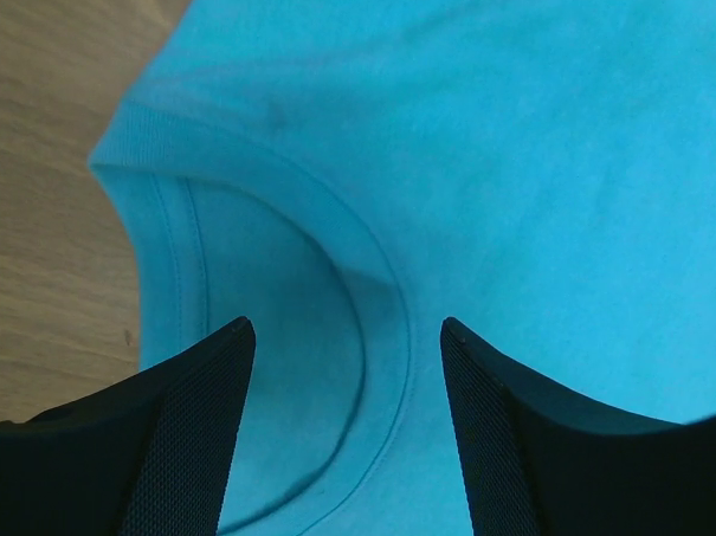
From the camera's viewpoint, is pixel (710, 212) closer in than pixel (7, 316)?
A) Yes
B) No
B

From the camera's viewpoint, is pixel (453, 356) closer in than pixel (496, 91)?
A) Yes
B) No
A

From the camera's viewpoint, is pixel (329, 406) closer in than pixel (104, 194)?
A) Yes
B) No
B

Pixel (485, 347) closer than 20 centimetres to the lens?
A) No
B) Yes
B

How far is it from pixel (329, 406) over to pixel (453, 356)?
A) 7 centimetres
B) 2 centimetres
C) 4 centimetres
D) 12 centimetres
A

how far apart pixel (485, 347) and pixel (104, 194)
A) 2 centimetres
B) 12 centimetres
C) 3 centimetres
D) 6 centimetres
B

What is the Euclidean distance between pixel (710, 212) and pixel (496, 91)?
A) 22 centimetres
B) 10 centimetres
B

